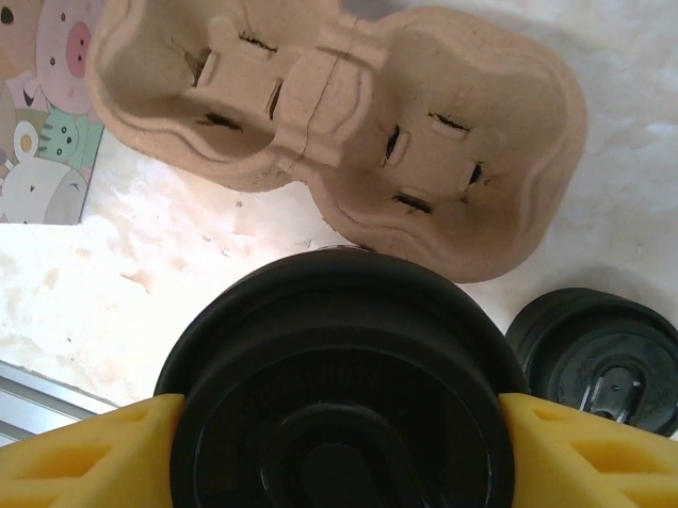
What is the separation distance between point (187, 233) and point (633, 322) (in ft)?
0.840

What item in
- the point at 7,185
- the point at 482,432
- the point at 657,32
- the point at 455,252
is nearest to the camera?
the point at 482,432

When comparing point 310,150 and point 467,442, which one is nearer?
point 467,442

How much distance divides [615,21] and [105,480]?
31.7 cm

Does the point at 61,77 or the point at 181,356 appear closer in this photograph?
the point at 181,356

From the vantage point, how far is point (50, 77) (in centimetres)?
19.4

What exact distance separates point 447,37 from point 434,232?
0.079m

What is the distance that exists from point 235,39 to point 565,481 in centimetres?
22.5

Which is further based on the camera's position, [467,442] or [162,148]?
[162,148]

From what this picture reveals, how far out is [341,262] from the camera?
87mm

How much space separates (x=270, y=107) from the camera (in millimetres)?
210

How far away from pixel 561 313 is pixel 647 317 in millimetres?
42

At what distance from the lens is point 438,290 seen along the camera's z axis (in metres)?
0.088

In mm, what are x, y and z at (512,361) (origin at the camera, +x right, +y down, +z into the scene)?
(38, 23, 90)

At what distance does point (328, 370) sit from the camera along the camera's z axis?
7.7 cm

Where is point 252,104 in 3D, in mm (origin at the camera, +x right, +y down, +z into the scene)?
(-44, -76, 213)

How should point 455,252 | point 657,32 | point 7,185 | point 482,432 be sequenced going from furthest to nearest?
point 657,32 → point 7,185 → point 455,252 → point 482,432

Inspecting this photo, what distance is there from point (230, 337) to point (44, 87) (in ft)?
0.604

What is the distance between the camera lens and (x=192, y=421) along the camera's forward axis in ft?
0.251

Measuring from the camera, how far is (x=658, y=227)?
24.6cm

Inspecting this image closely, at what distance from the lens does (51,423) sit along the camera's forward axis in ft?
0.909

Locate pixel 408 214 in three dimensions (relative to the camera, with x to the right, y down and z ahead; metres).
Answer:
(0.031, -0.017, 0.185)

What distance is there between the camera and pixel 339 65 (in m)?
0.170
